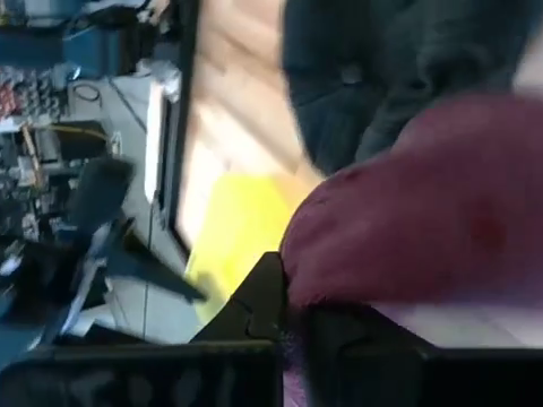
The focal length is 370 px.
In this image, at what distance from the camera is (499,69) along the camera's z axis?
23.2cm

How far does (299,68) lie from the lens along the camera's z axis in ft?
1.047

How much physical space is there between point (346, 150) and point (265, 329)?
274mm

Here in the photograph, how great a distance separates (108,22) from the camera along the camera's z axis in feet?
1.594

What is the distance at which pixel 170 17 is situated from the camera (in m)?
0.537

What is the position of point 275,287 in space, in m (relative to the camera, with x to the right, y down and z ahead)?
(0.001, 0.019, 0.082)

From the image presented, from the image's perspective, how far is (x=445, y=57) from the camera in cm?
24.5

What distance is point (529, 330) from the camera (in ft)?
0.810

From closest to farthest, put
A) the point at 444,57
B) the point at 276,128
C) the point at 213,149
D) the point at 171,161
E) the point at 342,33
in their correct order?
the point at 444,57
the point at 342,33
the point at 276,128
the point at 213,149
the point at 171,161

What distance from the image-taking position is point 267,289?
0.265 ft

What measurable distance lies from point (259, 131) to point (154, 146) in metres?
0.364

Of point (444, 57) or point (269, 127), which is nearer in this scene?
point (444, 57)

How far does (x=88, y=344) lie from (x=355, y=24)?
30.9 centimetres

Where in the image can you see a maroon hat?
(457, 204)

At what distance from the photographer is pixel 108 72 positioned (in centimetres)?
49.2

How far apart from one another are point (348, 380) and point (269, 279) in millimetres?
32

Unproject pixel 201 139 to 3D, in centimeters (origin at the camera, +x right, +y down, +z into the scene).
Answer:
(-11.2, -10.2, 58.5)

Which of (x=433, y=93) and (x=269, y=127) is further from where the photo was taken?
(x=269, y=127)
